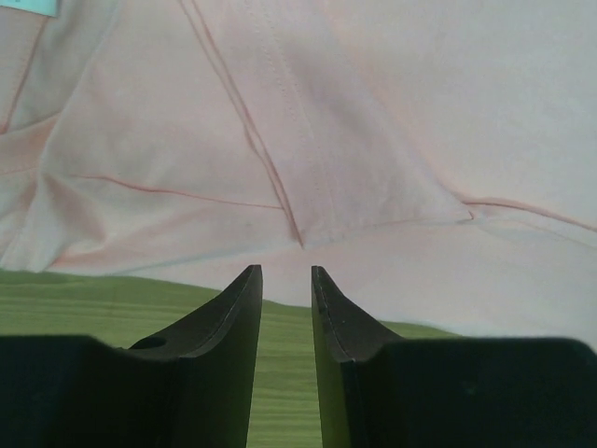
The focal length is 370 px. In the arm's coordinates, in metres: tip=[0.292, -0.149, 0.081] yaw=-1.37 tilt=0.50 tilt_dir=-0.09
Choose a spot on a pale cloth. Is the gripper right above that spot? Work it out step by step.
Pale cloth: pixel (401, 145)
Spot straight below the gripper: (272, 217)
Error right in the image ≈ 0.070 m
Error up in the image ≈ 0.040 m
Image right, in the arm's axes = (cos(yaw), sin(yaw)) = (cos(-1.37), sin(-1.37)) = (0.199, -0.980)
Image up, in the arm's axes = (-sin(yaw), cos(yaw)) = (0.980, 0.199)
Move = error right * image right + error up * image up = 0.070 * (0.199, -0.980) + 0.040 * (0.980, 0.199) = (0.053, -0.061) m
Target = tip + move = (0.292, -0.149) + (0.053, -0.061) = (0.345, -0.210) m
Length of the move = sqrt(0.053^2 + (-0.061)^2) = 0.081 m
Lined up (within 0.02 m)? 0.081 >= 0.02, so no
